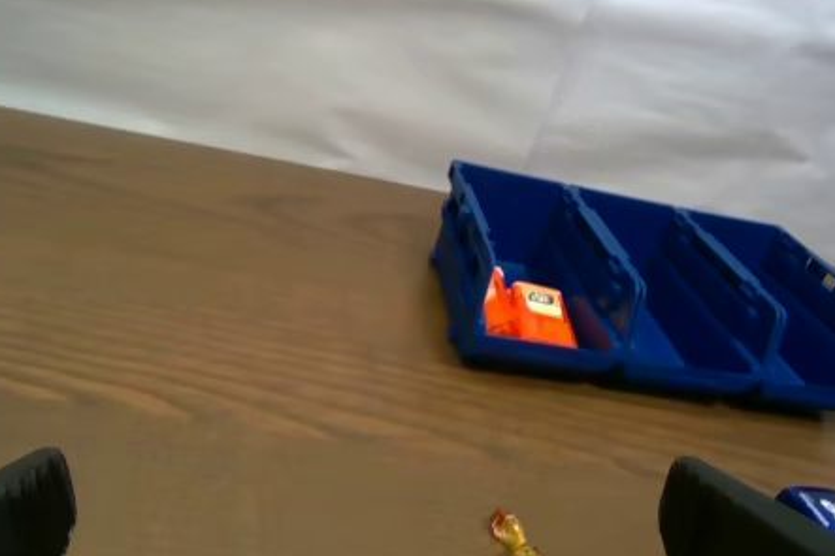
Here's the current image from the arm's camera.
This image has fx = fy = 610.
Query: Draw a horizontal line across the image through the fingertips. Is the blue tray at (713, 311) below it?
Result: No
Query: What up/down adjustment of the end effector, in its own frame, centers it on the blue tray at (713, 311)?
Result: 14.8 centimetres down
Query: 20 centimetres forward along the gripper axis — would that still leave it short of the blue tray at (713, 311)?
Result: Yes
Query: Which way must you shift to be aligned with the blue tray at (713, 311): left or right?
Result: right
